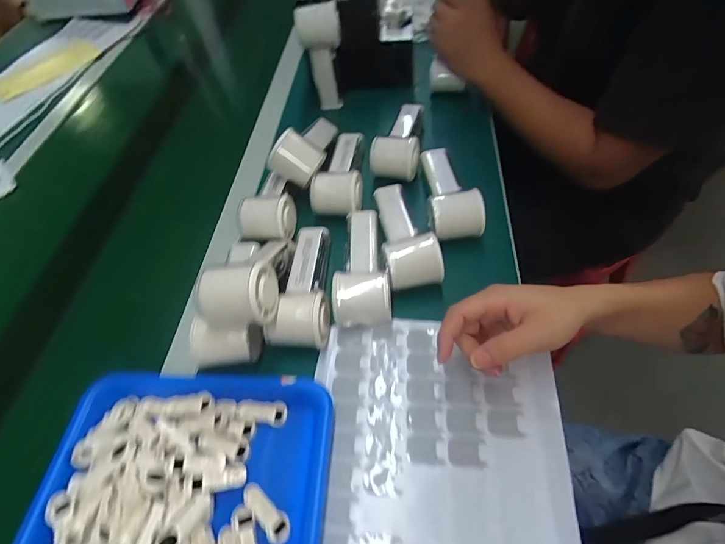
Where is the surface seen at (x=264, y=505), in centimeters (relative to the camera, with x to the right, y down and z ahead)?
(-8.3, 20.0, 32.9)

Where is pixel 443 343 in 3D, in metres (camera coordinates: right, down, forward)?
(0.070, 0.062, 0.329)

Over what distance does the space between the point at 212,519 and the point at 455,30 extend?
67.2 centimetres

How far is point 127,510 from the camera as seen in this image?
1.082ft

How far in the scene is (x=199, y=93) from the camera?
52.93 inches

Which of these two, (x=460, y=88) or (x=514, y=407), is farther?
(x=460, y=88)

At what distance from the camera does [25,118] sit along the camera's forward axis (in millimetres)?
761

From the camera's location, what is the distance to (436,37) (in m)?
0.594

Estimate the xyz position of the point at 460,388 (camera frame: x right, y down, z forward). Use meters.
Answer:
(0.095, 0.114, 0.375)

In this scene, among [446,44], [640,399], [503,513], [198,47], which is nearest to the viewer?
[503,513]

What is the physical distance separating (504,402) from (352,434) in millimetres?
147

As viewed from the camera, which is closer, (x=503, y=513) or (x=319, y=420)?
(x=503, y=513)

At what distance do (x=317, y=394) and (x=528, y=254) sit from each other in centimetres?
55.2

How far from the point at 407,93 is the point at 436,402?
547mm

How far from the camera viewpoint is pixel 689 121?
454 millimetres

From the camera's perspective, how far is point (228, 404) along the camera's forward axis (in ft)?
1.244

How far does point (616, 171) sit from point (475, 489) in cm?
43.7

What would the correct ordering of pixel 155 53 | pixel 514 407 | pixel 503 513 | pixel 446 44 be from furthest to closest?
pixel 155 53, pixel 446 44, pixel 514 407, pixel 503 513

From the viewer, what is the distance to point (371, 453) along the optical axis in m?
0.349

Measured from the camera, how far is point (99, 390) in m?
0.377

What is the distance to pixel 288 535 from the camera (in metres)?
0.317

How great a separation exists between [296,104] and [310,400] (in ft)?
1.636
